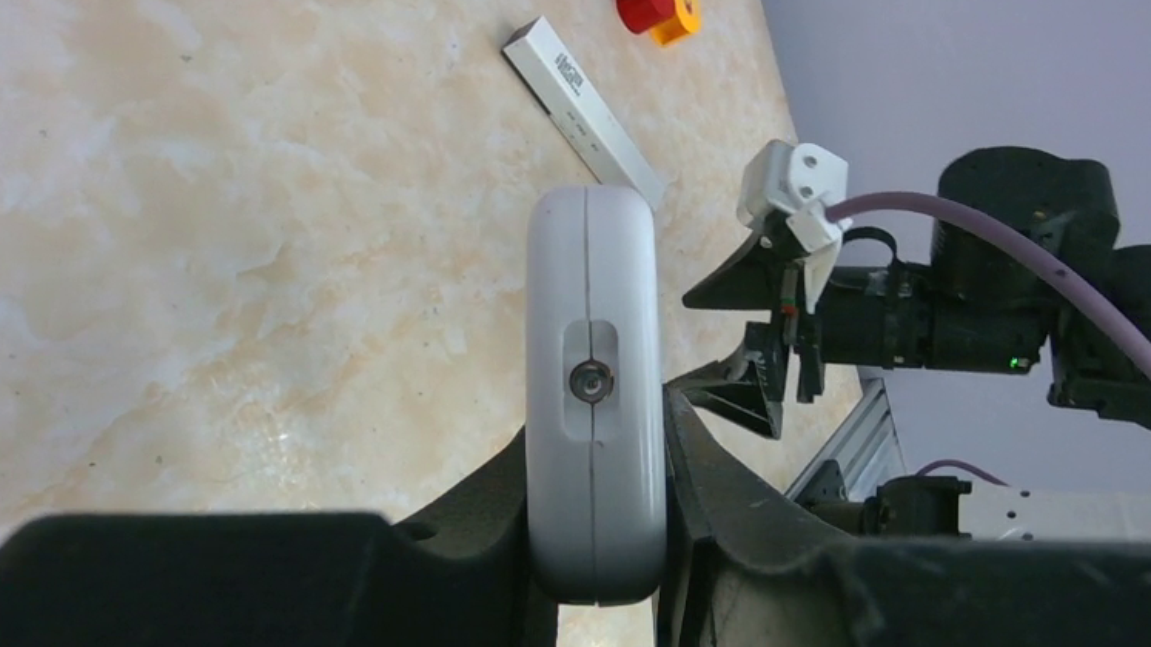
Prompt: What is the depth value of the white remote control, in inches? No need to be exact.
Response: 3

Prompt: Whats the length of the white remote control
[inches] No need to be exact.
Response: 2

